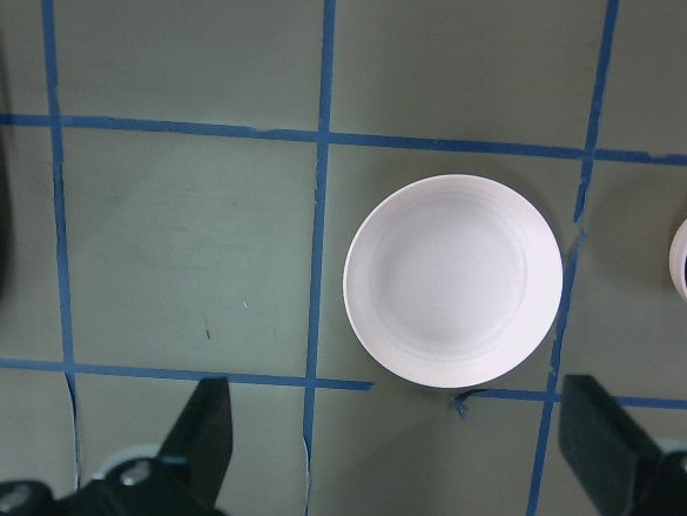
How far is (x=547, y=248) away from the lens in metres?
0.485

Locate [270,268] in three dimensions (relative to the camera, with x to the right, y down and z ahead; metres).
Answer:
(-0.068, 0.010, 0.517)

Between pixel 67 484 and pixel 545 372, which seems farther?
pixel 67 484

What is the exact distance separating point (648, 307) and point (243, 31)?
45.0cm

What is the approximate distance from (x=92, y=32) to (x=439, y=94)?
30.2cm

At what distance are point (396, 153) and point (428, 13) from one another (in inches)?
4.69

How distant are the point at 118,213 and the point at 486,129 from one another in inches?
13.47

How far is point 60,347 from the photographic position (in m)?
0.540

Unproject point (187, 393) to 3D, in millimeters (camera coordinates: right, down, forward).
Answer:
(-155, 134, 550)

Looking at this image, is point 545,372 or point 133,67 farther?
point 545,372

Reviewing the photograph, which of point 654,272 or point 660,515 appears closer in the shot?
point 660,515

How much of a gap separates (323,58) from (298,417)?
343 millimetres

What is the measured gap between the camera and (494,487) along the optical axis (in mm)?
568

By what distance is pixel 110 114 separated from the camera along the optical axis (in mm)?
486

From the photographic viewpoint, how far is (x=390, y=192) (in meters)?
0.498

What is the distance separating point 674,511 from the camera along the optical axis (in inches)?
3.24

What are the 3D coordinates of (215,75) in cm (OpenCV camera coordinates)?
(-11.1, -15.8, 47.7)

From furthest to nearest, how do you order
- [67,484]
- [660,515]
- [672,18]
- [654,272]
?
[67,484]
[654,272]
[672,18]
[660,515]

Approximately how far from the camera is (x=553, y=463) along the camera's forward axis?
56.0 centimetres

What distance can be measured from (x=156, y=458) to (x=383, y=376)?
44.7 cm

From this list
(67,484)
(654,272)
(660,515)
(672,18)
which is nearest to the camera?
(660,515)

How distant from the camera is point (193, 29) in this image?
46.9 centimetres

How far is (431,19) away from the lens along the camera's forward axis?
463mm
